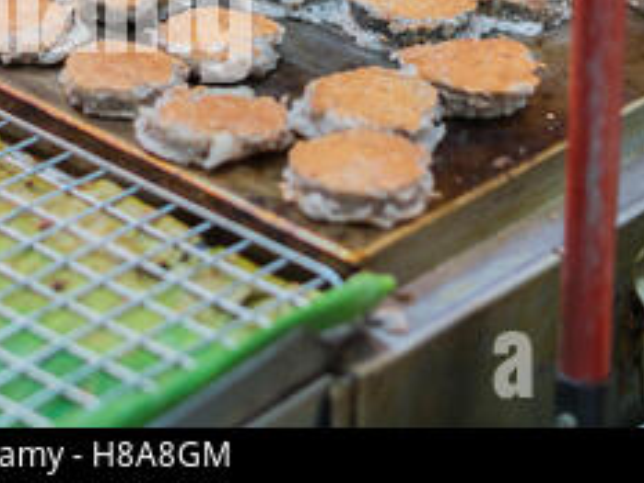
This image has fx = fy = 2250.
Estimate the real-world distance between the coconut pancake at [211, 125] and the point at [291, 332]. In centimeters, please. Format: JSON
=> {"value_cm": 14.1}
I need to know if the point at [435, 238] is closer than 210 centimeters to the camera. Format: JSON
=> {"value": true}
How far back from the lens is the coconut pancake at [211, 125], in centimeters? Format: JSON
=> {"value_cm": 112.7}
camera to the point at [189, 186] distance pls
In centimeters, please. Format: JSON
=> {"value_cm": 111.7}
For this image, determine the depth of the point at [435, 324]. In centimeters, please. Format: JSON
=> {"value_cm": 105.6}
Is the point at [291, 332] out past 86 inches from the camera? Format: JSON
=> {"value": false}
